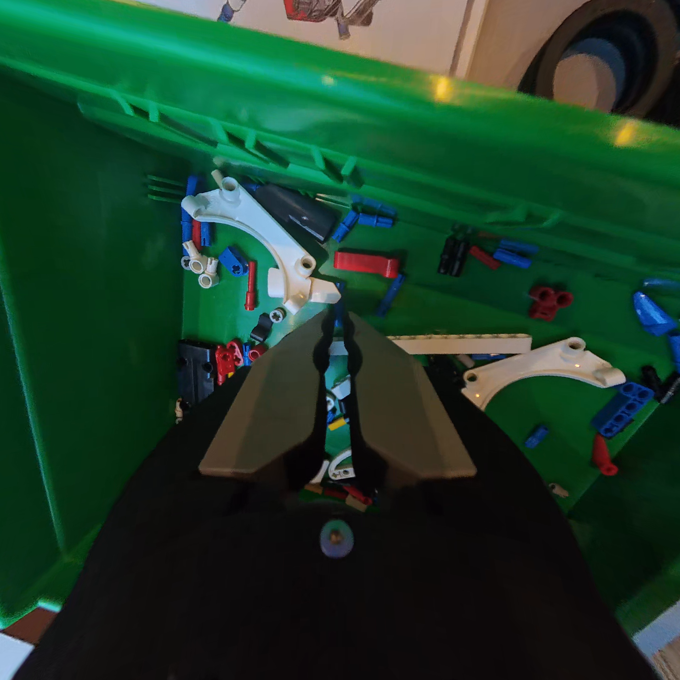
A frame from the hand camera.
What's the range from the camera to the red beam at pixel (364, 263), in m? 0.134
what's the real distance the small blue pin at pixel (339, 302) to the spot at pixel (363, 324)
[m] 0.033
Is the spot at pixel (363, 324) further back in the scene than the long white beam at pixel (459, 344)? no
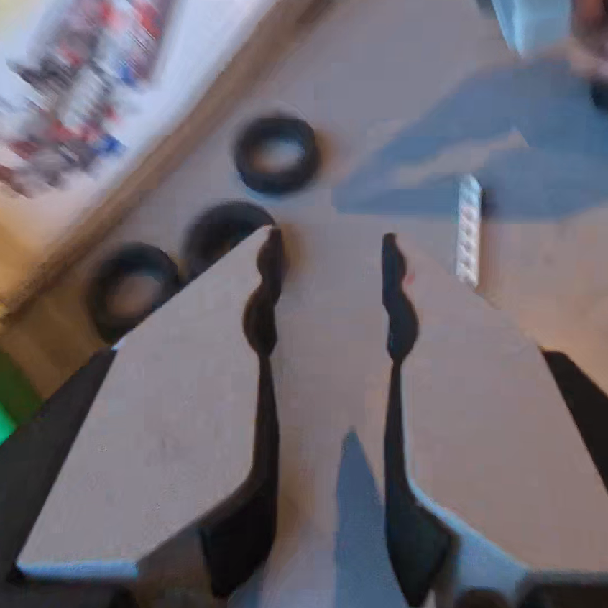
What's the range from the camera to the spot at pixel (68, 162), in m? 0.299
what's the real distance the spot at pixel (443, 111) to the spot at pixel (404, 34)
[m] 0.063
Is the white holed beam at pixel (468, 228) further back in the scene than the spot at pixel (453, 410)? yes
